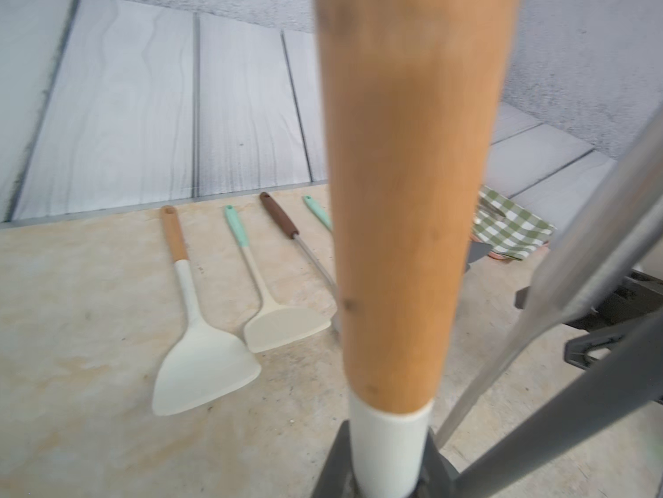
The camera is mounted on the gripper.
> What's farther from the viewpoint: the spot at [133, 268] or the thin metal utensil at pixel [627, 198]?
The spot at [133, 268] is more distant.
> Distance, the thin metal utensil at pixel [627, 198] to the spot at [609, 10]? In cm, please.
Looks like 75.1 centimeters.
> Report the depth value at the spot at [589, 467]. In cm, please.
Looks like 31.0 centimeters.
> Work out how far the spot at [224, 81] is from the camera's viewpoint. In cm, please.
I'd estimate 50.7 centimeters.
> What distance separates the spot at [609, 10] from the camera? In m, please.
Somewhere near 0.509 meters.
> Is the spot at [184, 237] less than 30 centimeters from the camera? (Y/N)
N
